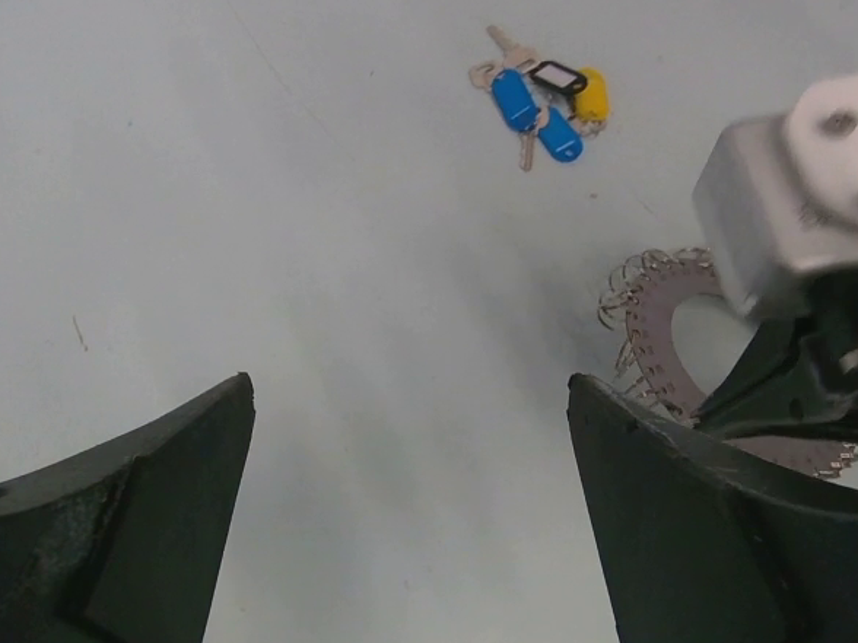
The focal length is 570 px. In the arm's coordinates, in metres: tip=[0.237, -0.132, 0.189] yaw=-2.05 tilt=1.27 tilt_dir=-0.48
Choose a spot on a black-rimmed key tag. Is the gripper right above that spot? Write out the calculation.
Black-rimmed key tag: pixel (558, 78)
Going straight down, the gripper lands at: (417, 477)
Error right in the picture ≈ 0.102 m
Error up in the picture ≈ 0.270 m
Picture right, in the arm's axes = (cos(yaw), sin(yaw)) = (cos(-2.05), sin(-2.05)) = (-0.461, -0.887)
Picture up, in the arm's axes = (-sin(yaw), cos(yaw)) = (0.887, -0.461)
Move = error right * picture right + error up * picture up = 0.102 * (-0.461, -0.887) + 0.270 * (0.887, -0.461) = (0.192, -0.215) m
New position = tip + move = (0.237, -0.132) + (0.192, -0.215) = (0.429, -0.347) m
Length of the move = sqrt(0.192^2 + (-0.215)^2) = 0.288 m
Lined up (within 0.02 m)? 0.288 >= 0.02, so no
